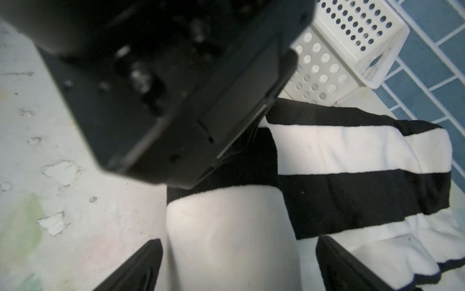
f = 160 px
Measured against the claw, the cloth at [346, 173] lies right.
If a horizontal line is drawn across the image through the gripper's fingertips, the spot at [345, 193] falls above it.
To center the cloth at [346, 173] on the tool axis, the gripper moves 13.4 cm right and 2.4 cm down.
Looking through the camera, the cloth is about 19.7 cm away.
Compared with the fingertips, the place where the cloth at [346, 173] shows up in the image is higher.
